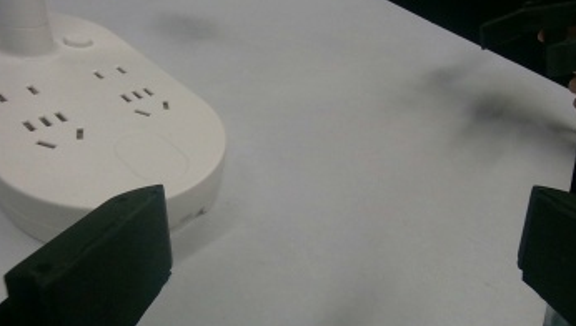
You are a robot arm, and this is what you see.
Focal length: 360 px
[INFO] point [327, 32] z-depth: 16 inches.
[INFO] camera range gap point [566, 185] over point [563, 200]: 9 inches.
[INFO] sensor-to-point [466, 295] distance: 7 inches.
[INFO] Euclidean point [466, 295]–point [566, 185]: 7 inches.
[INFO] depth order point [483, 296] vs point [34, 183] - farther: Point [483, 296].
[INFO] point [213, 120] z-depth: 8 inches.
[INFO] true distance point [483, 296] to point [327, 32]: 13 inches.
